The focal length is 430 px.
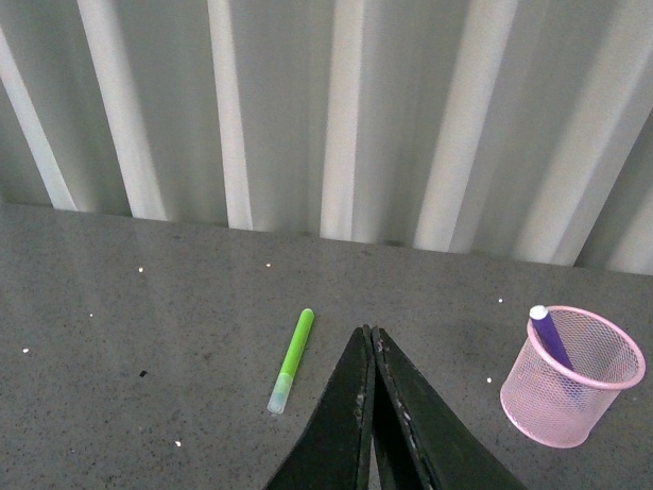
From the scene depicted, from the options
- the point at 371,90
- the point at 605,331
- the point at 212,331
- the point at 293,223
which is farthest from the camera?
the point at 293,223

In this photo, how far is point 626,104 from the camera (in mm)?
488

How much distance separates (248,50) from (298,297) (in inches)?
11.84

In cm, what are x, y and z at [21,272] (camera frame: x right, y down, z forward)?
(-39.6, 3.6, 54.3)

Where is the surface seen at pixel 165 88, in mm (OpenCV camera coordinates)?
(-215, -208, 565)

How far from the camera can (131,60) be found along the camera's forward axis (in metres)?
0.520

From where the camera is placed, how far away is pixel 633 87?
476mm

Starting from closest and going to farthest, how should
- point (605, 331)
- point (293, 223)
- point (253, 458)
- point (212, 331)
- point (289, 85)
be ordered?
point (253, 458) → point (605, 331) → point (212, 331) → point (289, 85) → point (293, 223)

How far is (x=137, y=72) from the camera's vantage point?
0.532 metres

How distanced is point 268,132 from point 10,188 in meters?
0.460

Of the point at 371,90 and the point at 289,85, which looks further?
the point at 289,85

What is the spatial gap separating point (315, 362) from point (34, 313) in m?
0.332

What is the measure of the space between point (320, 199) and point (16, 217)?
0.477 meters

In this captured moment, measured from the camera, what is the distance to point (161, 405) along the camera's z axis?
0.387m

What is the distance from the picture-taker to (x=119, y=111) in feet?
1.811

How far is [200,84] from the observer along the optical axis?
22.33 inches

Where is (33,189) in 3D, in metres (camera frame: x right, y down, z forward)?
(-0.491, -0.092, 0.704)

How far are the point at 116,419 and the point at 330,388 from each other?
1.232ft

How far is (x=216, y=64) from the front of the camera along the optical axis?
20.12 inches

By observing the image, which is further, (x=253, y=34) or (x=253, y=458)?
(x=253, y=34)

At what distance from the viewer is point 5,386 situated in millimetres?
396

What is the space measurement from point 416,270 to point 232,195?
0.288 m

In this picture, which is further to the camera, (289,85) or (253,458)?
(289,85)
